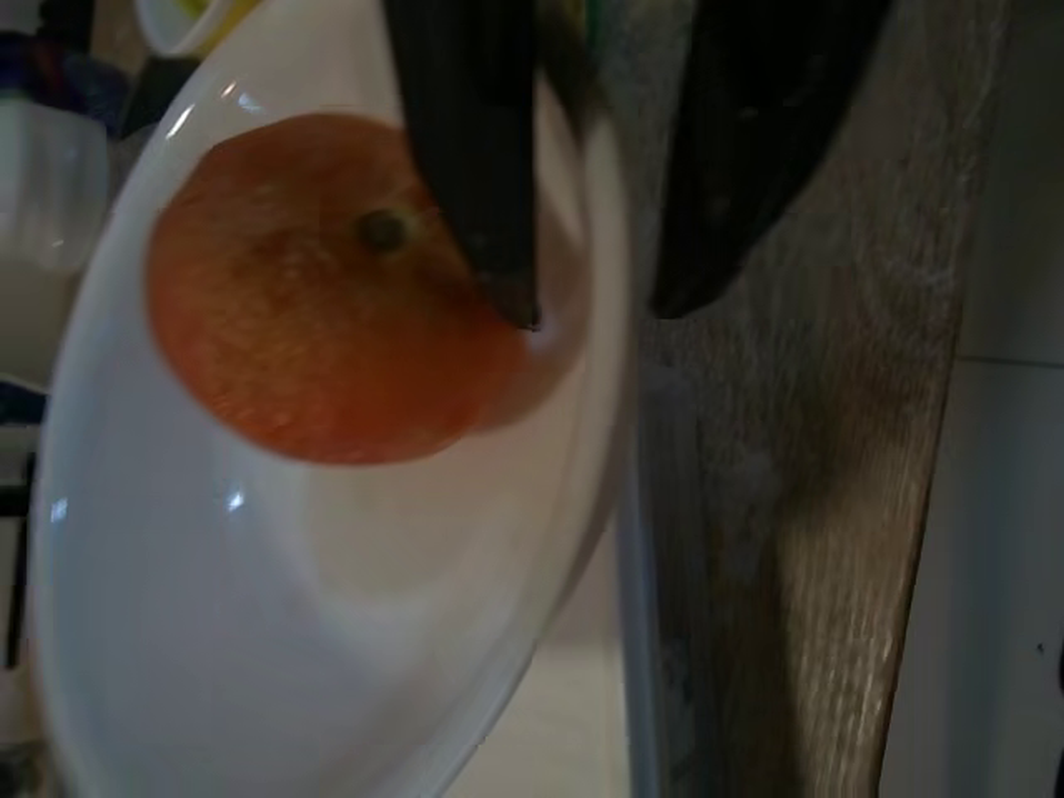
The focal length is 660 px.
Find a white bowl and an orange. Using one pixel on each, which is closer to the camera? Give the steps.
White bowl: at (333, 582), depth ~ 16.1 cm
Orange: at (308, 315), depth ~ 9.9 cm
Comparison: 9.9 < 16.1
Closer: orange
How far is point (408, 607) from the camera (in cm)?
14.6
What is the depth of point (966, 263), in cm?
15.3
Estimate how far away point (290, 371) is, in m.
0.10
